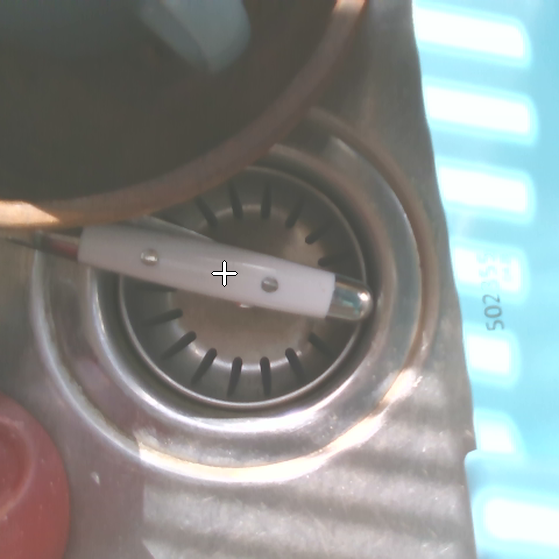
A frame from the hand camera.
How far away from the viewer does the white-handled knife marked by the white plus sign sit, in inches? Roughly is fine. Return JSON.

{"value_in": 8}

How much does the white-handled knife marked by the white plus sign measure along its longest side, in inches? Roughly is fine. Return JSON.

{"value_in": 3}

